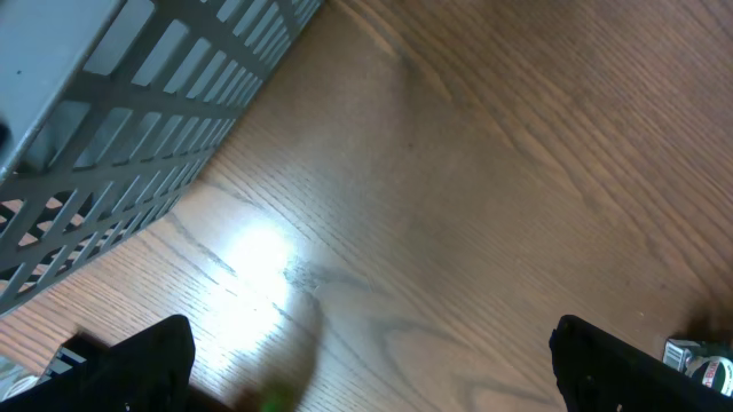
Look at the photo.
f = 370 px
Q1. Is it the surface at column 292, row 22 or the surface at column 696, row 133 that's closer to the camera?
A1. Looks like the surface at column 292, row 22.

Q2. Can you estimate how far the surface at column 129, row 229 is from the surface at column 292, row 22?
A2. They're about 6.9 inches apart.

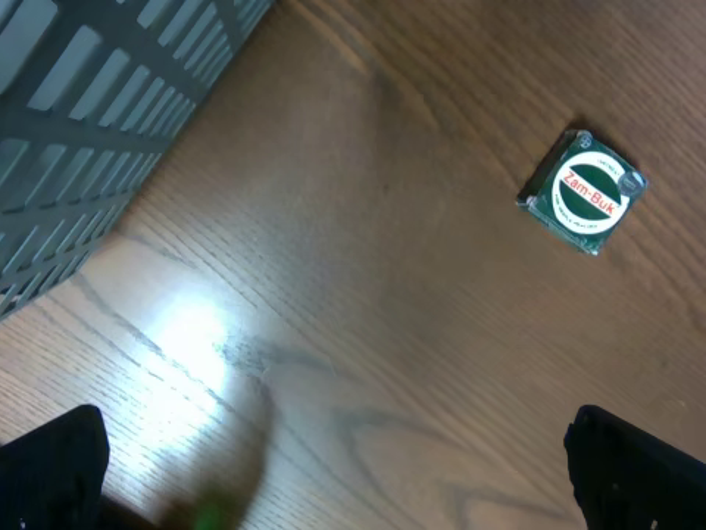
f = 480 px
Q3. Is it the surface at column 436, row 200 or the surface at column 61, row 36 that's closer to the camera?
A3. Looks like the surface at column 61, row 36.

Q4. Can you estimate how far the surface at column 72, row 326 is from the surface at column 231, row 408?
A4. They're about 5.2 inches apart.

